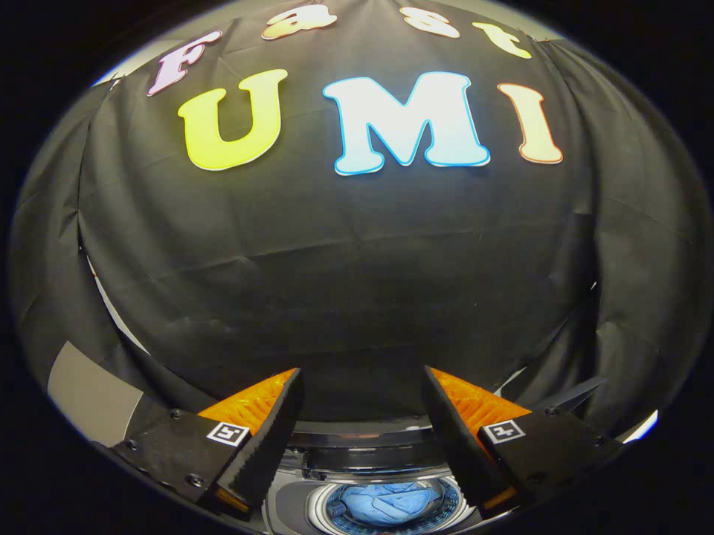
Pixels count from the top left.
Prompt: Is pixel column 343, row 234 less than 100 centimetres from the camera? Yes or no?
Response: yes

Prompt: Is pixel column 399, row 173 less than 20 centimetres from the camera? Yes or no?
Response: no

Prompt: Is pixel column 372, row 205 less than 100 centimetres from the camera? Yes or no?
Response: yes

